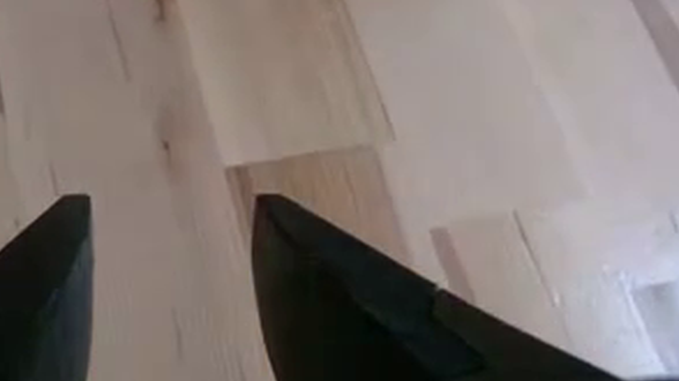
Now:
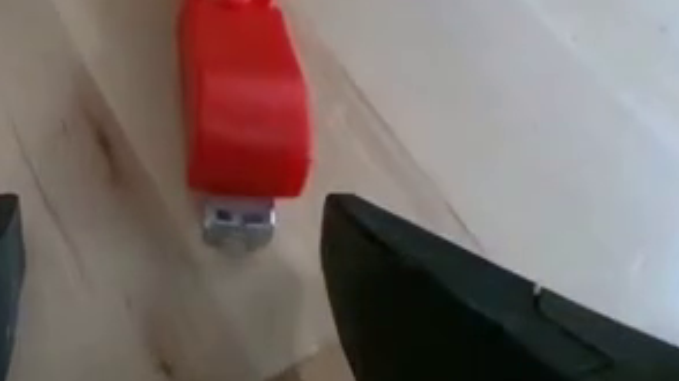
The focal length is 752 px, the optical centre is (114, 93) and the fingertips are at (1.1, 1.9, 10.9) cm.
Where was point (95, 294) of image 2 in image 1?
[131, 86]
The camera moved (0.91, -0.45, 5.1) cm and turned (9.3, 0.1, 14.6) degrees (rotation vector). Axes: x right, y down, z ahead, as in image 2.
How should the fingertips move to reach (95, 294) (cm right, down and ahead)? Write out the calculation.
Same point in image 1: (131, 86)
Lens distortion: small
Without the rotation = (131, 86) rotated by (-9.3, -0.1, -14.6) degrees = (143, 204)
Parallax in y = 204 - 294 = -90 px
Pixels from centre = 204 - 93 = 111 px
Depth = (focal length × move down - pixels from centre × move ahead) / parallax = (752 × (-0.45) - 111 × 5.1) / (-90) = (-338.4 - 566.1) / (-90) = -904.5 / (-90) = 10.1 cm
Right of the camera = (x - centre x) × depth / focal length = (95 - 114) × 10.1 / 752 = -0.3 cm
Down from the camera = (y - centre y) × depth / focal length = (294 - 93) × 10.1 / 752 = 2.7 cm
Offset = (right, down, depth) - fingertips = (-0.3, 2.7, 10.1) - (1.1, 1.9, 10.9) = (-1.4, 0.8, -0.8) cm
Between the fingers? yes
